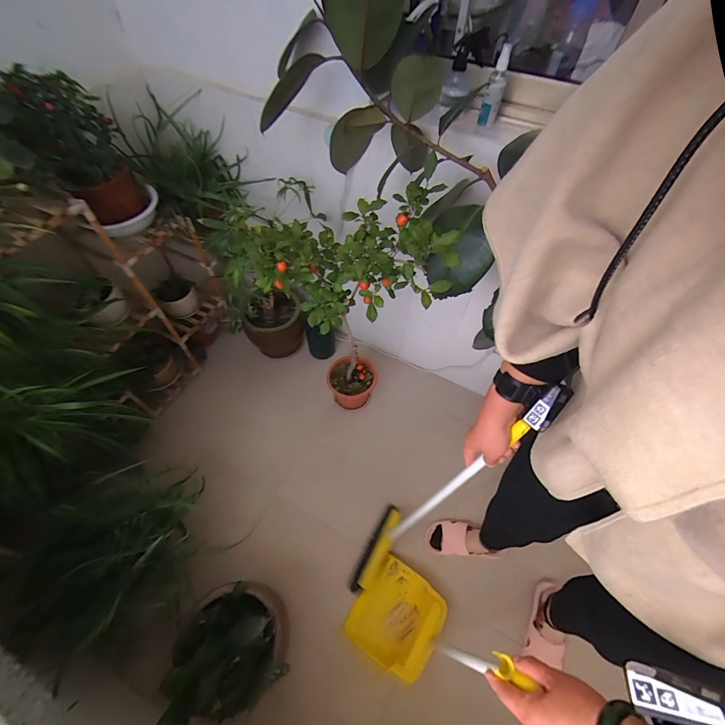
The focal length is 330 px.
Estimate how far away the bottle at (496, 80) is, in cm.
75.5
